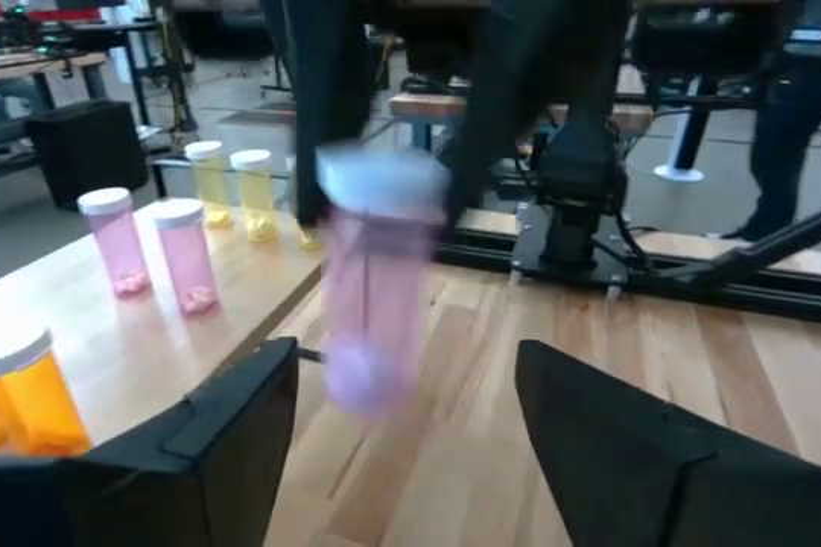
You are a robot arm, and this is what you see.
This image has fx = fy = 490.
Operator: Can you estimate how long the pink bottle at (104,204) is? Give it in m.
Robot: 0.065 m
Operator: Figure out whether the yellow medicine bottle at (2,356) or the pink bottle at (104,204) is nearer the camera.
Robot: the yellow medicine bottle
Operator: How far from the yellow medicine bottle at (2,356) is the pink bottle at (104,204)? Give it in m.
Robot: 0.141 m
